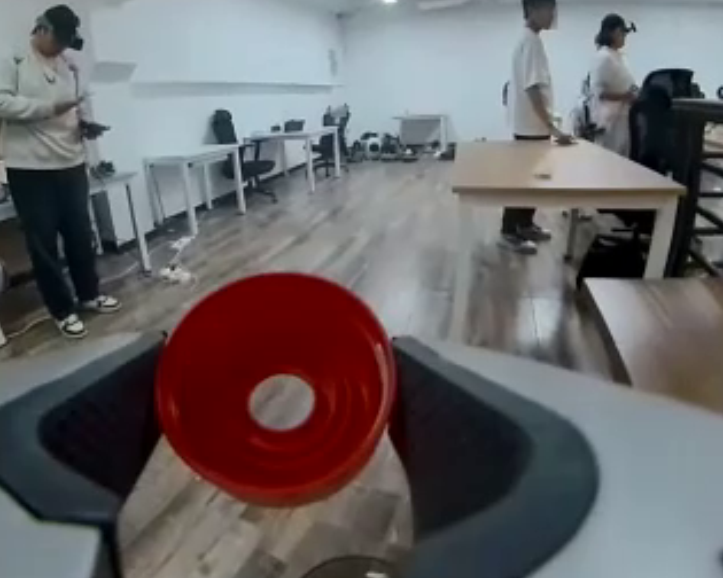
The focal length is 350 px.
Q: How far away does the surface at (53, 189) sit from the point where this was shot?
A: Somewhere near 1.24 metres.
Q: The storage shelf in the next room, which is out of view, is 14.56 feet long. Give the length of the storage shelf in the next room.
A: 14.56 feet
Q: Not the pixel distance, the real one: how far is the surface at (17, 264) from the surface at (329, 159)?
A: The distance is about 4.26 metres.
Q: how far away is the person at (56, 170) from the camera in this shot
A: 1.21 metres, roughly.
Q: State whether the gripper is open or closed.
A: The gripper is partly open, with its jaws closed around a red object.
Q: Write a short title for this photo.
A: Gripper holding a red object in an office
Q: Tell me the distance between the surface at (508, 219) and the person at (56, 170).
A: It comes to 2.91 metres.
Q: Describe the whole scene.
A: A gripper with dark-padded jaws holds a round, red, hollow object with a hole in its middle. Beyond it is a white-walled room with a wood-look floor, several tables and office chairs. Three people are standing in the room, one on the left and two on the right.
